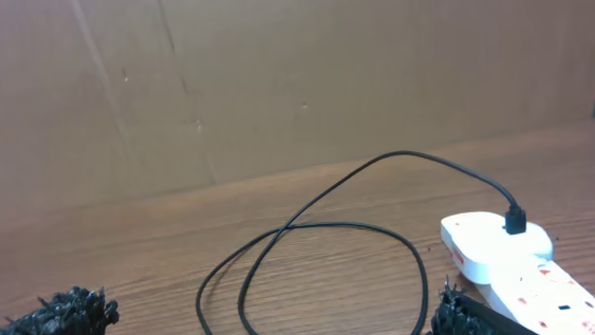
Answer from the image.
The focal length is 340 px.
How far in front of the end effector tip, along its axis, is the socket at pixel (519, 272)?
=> The socket at pixel (519, 272): 151 mm.
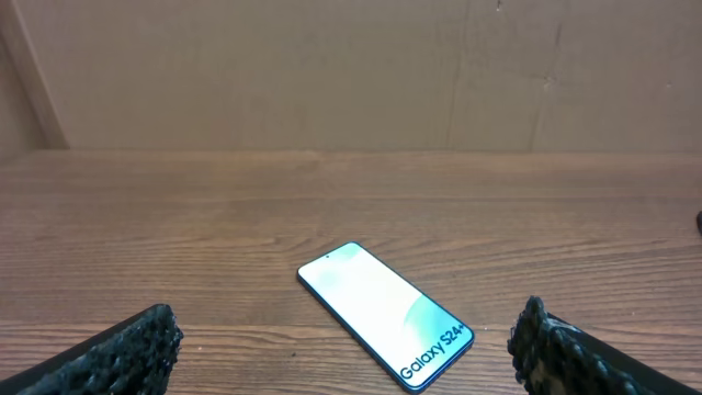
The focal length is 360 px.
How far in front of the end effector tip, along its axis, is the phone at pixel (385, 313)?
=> The phone at pixel (385, 313): 155 mm.
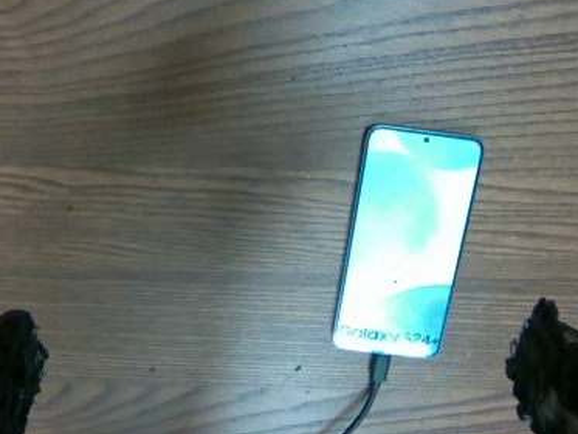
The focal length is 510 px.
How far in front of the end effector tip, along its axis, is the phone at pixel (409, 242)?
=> The phone at pixel (409, 242): 204 mm.
